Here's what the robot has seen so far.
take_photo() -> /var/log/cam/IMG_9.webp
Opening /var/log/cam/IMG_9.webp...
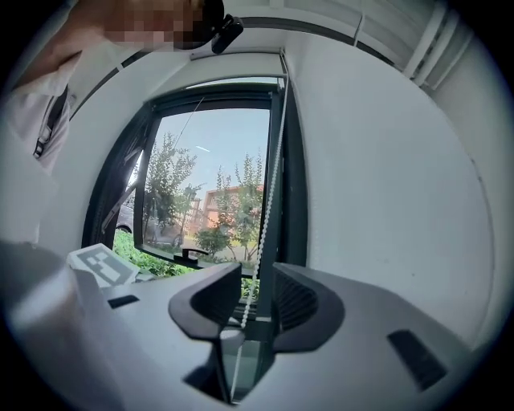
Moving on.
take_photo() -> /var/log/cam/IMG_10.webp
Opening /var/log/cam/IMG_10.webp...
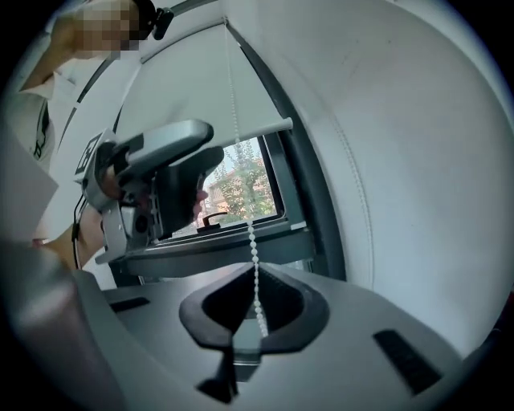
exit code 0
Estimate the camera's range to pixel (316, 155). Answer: About 20.5 centimetres from the camera.
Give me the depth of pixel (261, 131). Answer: Estimated at 23.3 centimetres.
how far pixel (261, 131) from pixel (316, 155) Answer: About 12.4 centimetres.
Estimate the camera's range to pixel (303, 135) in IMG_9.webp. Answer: The camera is 27.5 centimetres from pixel (303, 135) in IMG_9.webp.
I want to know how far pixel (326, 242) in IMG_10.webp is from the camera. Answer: It's roughly 19.1 centimetres from the lens.
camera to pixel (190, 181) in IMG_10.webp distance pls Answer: About 13.8 centimetres.
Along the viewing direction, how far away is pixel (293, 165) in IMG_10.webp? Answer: I'd estimate 24.2 centimetres.
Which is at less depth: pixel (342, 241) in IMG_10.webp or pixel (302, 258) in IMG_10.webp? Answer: I'd say pixel (342, 241) in IMG_10.webp.
